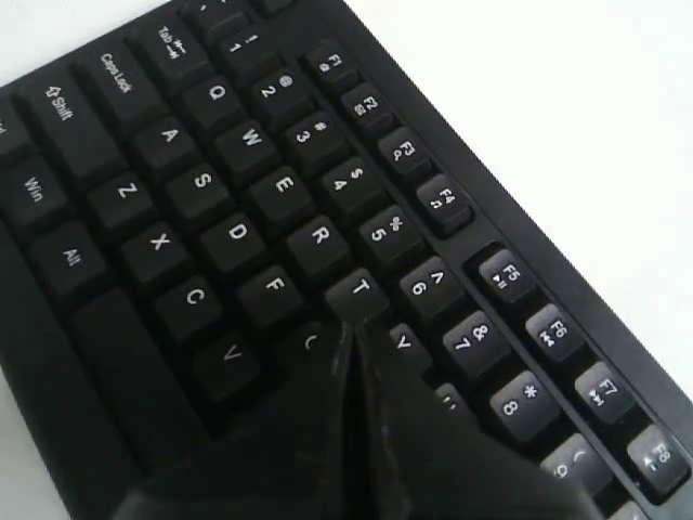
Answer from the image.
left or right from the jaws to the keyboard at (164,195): left
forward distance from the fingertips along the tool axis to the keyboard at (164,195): 4.8 centimeters
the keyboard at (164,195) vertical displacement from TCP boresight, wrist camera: up: 3.1 centimeters
